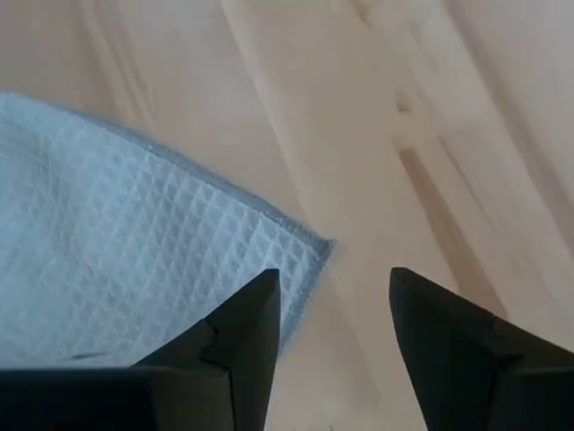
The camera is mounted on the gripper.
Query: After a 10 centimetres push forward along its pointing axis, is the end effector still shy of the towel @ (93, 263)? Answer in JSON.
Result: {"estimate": false}
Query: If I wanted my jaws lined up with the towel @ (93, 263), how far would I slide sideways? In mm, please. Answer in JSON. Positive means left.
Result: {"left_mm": 99}
